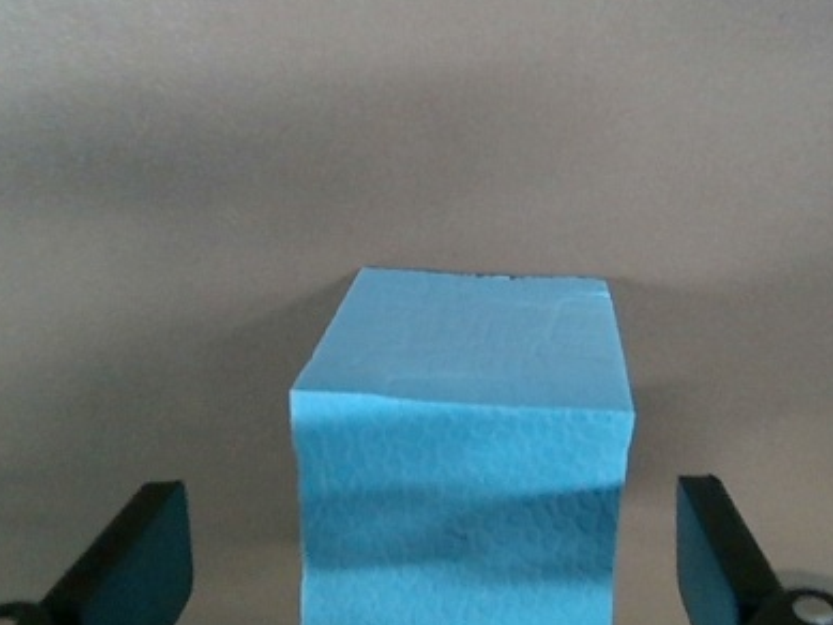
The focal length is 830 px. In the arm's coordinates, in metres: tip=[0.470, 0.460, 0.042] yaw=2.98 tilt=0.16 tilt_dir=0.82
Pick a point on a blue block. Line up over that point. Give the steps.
Blue block: pixel (457, 474)
Going straight down, the gripper lands at: (434, 495)
Offset right in the image ≈ 0.008 m
Offset up in the image ≈ 0.015 m
Image right, in the arm's axes = (cos(yaw), sin(yaw)) = (cos(2.98), sin(2.98)) = (-0.987, 0.161)
Image up, in the arm's axes = (-sin(yaw), cos(yaw)) = (-0.161, -0.987)
Move = offset right · image right + offset up · image up = 0.008 · (-0.987, 0.161) + 0.015 · (-0.161, -0.987) = (-0.010, -0.014) m
Goal = tip + move = (0.470, 0.460) + (-0.010, -0.014) = (0.460, 0.446) m
Distance to move = √((-0.010)² + (-0.014)²) = 0.017 m
Lined up before the move (within 0.02 m)? 0.017 < 0.02, so yes
